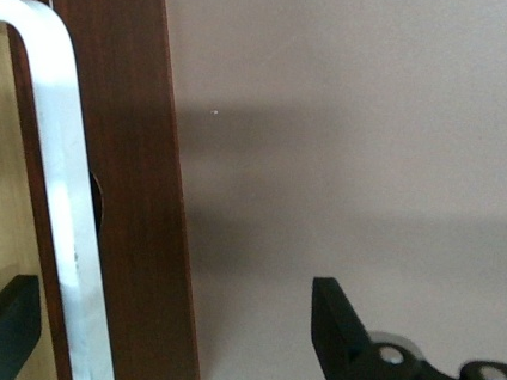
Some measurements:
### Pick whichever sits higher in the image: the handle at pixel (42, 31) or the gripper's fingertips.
the handle at pixel (42, 31)

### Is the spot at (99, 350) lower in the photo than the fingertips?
yes

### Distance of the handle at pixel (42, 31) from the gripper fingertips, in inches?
4.0 in

